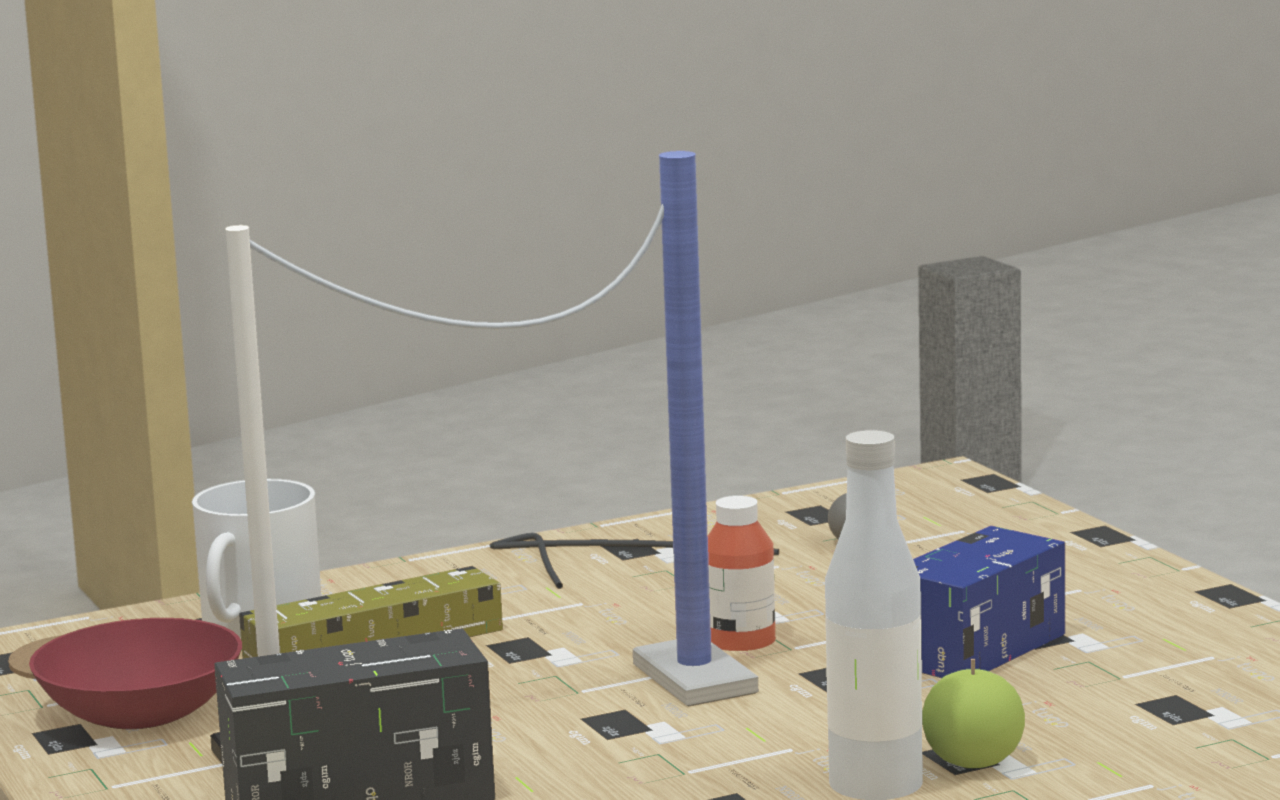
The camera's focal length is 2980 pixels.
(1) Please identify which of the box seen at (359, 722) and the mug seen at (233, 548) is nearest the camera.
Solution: The box
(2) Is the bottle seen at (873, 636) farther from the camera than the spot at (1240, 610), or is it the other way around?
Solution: The spot at (1240, 610)
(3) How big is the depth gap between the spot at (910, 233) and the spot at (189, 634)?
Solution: Roughly 419 centimeters
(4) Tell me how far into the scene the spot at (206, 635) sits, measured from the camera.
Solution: Roughly 213 centimeters
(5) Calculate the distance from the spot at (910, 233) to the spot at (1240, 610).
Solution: Roughly 416 centimeters
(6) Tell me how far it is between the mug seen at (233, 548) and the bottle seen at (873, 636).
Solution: Roughly 56 centimeters
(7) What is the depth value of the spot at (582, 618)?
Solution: Roughly 224 centimeters
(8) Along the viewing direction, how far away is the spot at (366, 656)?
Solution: Roughly 190 centimeters
